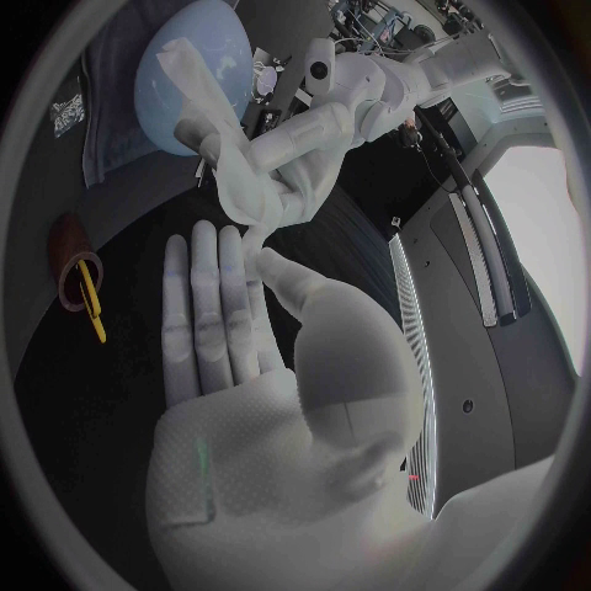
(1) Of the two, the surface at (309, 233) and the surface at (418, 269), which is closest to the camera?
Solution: surface at (309, 233)
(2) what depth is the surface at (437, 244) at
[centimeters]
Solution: 151
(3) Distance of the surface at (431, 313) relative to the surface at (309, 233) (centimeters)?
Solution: 136
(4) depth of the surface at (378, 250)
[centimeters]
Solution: 197
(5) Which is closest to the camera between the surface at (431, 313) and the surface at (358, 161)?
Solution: surface at (431, 313)
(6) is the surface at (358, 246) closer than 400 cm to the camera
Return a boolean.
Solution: true
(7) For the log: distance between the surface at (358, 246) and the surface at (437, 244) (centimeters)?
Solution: 109
